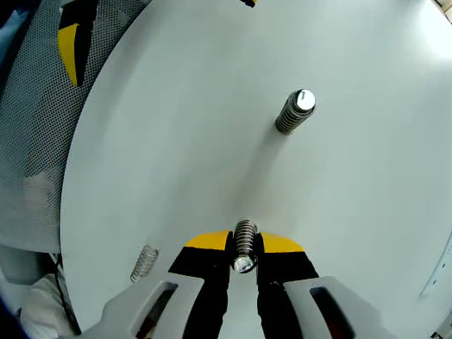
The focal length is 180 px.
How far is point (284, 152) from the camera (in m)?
0.14
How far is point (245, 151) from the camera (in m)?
0.15
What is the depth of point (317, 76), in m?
0.15
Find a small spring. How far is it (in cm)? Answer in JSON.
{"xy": [299, 105], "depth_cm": 9.0}
